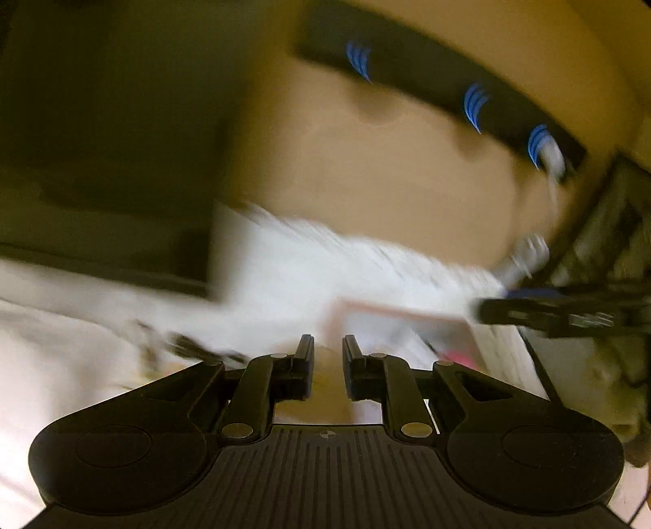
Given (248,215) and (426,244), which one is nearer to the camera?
(248,215)

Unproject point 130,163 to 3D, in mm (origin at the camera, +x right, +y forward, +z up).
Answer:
(-157, 194, 85)

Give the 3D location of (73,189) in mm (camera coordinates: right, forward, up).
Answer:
(-223, 189, 71)

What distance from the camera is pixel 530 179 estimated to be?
0.411 metres

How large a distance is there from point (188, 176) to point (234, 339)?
7.30 inches

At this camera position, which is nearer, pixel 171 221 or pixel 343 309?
pixel 171 221

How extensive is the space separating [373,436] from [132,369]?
290 millimetres

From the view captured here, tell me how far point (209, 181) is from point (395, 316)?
0.892 ft

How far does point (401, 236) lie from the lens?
17.59 inches

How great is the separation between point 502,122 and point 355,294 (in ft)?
1.046

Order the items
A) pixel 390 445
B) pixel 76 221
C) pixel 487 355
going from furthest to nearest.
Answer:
pixel 487 355, pixel 76 221, pixel 390 445

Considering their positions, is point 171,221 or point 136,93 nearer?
point 136,93

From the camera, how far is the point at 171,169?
0.205m

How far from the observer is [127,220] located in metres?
0.219

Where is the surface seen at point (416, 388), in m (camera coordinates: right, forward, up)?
(0.025, 0.080, -0.034)

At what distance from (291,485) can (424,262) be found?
46.2cm

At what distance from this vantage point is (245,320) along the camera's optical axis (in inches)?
13.20

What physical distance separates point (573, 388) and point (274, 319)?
0.515 meters

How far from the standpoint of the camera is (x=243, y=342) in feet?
1.067

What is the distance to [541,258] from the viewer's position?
17.50 inches

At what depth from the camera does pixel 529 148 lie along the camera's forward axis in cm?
35.4

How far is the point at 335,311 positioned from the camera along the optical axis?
37.3 cm

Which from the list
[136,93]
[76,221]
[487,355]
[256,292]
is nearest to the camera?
[136,93]
